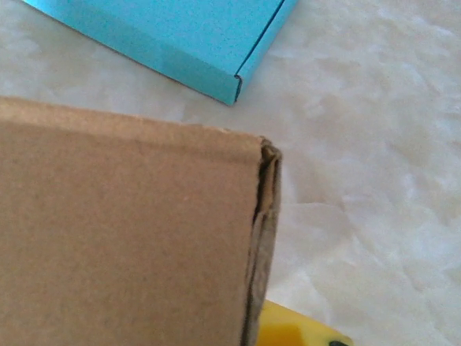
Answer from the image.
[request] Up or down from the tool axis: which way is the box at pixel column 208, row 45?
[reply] up
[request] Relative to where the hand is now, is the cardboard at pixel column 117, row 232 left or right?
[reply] left
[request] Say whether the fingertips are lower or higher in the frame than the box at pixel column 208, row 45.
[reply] lower
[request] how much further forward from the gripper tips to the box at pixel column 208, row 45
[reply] 15.0 cm
